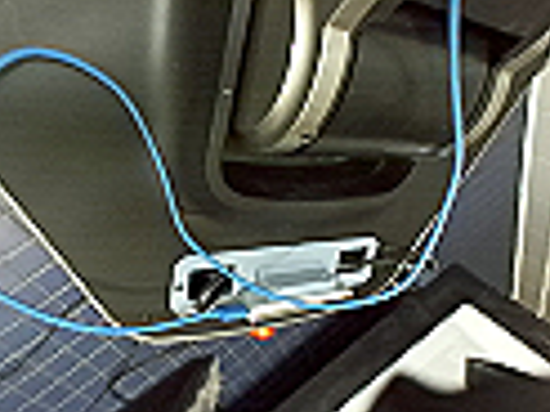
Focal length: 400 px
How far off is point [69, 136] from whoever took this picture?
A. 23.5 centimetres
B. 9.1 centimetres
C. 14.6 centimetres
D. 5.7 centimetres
A.
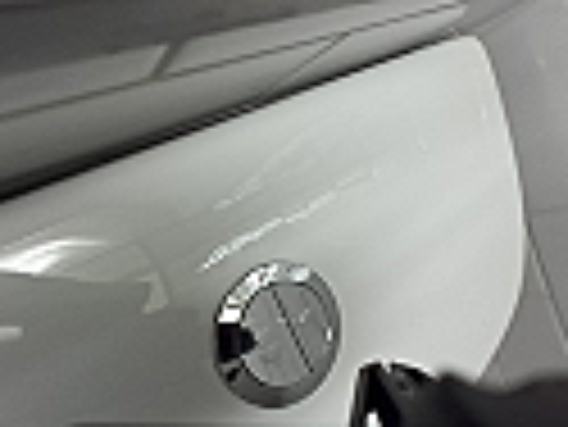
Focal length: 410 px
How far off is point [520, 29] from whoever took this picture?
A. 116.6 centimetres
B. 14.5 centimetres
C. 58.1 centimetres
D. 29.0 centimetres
D.
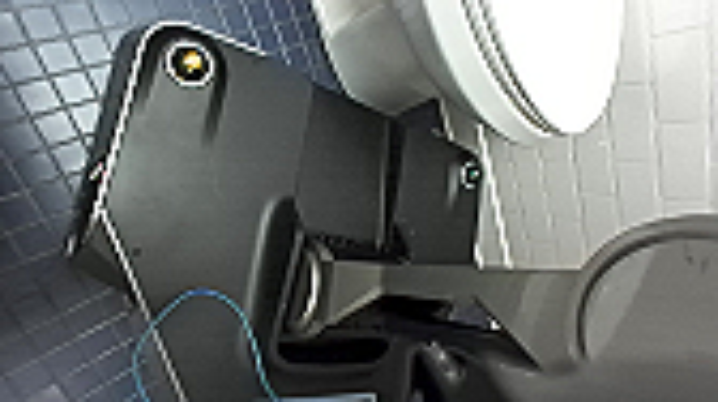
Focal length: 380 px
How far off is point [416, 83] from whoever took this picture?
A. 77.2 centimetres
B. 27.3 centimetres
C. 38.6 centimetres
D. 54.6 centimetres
A.
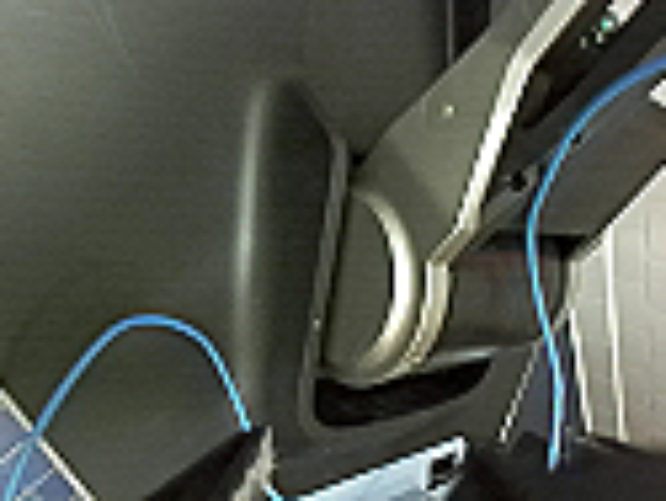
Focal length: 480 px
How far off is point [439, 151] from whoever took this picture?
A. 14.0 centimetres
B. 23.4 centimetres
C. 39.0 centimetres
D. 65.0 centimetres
B.
